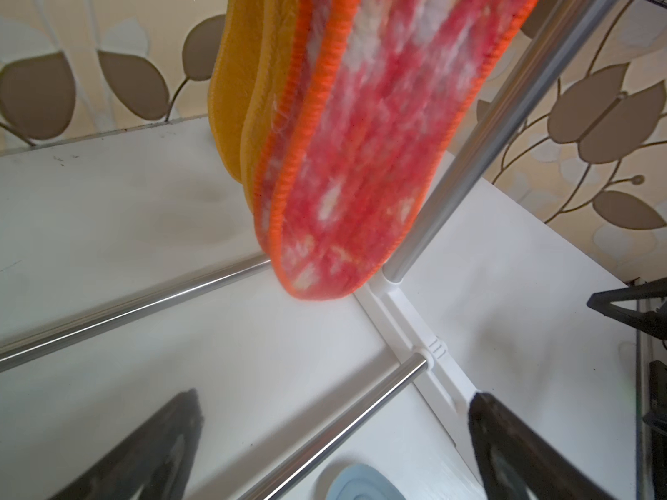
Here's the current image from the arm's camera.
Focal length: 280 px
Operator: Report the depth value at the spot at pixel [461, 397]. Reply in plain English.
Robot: About 24.9 cm.
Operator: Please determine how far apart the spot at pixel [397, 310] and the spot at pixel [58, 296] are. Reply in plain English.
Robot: About 30.9 cm, straight-line.
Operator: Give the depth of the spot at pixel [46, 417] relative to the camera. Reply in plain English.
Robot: 19.8 cm.
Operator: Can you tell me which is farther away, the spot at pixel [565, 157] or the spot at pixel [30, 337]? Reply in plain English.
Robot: The spot at pixel [565, 157] is deeper.
